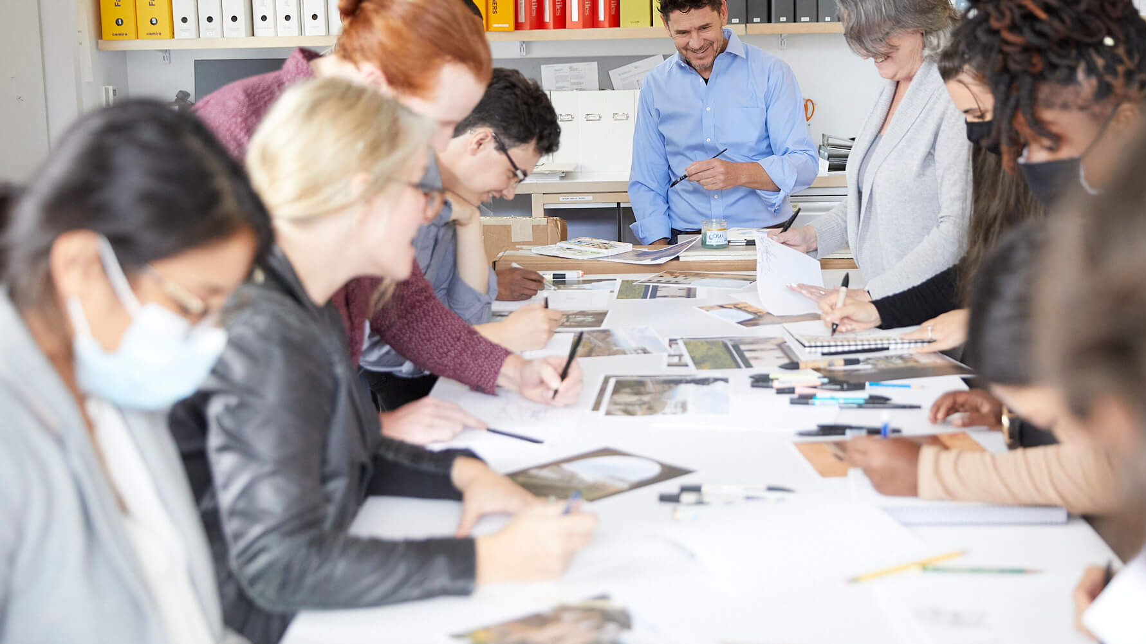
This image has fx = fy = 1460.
### Can you tell whether the woman wearing eyeglasses at (314, 396) is broader than 0.3 metres?
A) Yes
B) No
A

### How far from the printed photograph at (594, 475) is the blue surgical face mask at (143, 350)?
A) 1.5 metres
B) 0.7 metres
B

### The woman wearing eyeglasses at (314, 396) is how far from the yellow pencil at (907, 567)?
A) 0.7 metres
B) 1.7 metres
C) 2.5 metres
D) 1.1 metres
A

### i wonder if the yellow pencil at (907, 567) is wider than 0.02 metres
A) No
B) Yes
A

